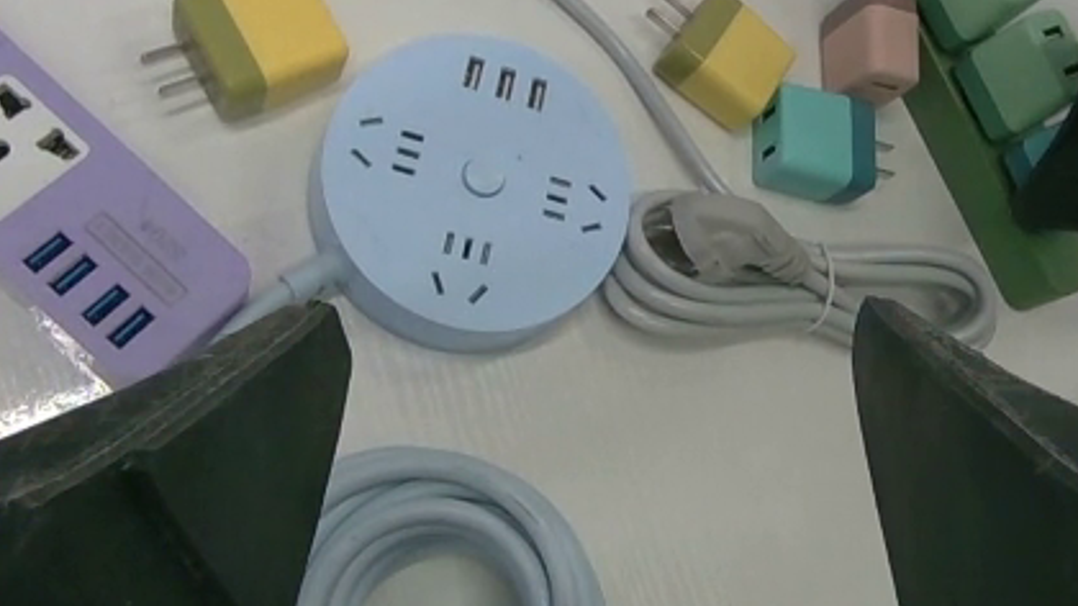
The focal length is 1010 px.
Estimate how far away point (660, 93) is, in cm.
41.2
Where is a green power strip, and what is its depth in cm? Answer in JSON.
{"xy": [1038, 268], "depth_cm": 43.0}
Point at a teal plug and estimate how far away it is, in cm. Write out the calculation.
Location: (814, 137)
Opposite edges: (753, 131), (873, 158)
Size in pixels = √((873 - 753)² + (158 - 131)²) = 123 px
Real size ≈ 5.0 cm
Distance = focal length · real size / size in pixels = 1010 · 5.0 / 123 = 41.1 cm
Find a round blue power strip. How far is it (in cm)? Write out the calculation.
Location: (473, 170)
Opposite edges: (330, 124), (612, 265)
Size in pixels = √((612 - 330)² + (265 - 124)²) = 315 px
Real size ≈ 10.5 cm
Distance = focal length · real size / size in pixels = 1010 · 10.5 / 315 = 33.7 cm
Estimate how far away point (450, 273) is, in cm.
32.4
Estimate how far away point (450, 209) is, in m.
0.330
